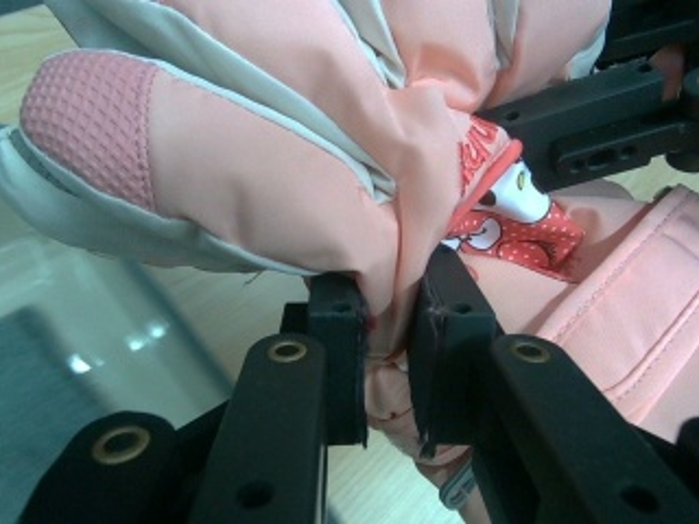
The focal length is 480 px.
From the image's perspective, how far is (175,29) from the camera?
0.068 metres

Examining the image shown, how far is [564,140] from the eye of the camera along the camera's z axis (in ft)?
0.310

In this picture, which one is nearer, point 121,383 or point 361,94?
point 361,94

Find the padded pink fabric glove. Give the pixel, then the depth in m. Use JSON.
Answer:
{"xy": [311, 164], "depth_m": 0.073}

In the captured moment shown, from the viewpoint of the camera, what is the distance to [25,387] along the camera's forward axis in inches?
8.88

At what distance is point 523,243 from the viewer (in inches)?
3.83

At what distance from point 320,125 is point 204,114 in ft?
0.058

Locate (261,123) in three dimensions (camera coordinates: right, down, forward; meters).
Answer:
(-0.013, -0.021, 0.071)

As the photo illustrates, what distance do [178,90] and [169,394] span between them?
0.226 metres

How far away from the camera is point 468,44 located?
0.270 feet

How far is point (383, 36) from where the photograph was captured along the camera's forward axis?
75 millimetres

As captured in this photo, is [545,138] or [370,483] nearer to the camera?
[545,138]

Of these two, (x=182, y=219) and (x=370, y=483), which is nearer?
(x=182, y=219)

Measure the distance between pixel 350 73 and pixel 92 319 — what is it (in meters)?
0.250

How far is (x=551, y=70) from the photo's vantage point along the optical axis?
103 millimetres

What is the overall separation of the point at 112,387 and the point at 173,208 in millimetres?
219

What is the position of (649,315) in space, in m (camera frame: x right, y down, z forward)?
(0.054, 0.010, 0.087)

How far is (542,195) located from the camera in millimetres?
100
